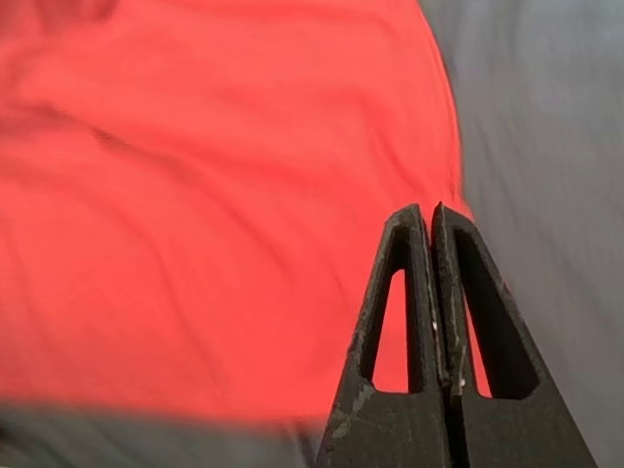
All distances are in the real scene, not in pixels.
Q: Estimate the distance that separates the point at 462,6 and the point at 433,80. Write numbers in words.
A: Nine centimetres
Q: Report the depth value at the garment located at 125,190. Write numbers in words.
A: Thirty-nine centimetres
